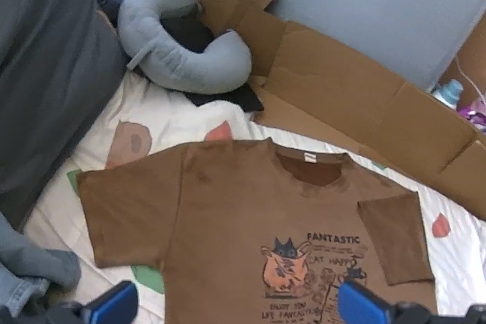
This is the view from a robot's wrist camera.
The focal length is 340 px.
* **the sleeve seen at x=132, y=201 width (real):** 15.8 cm
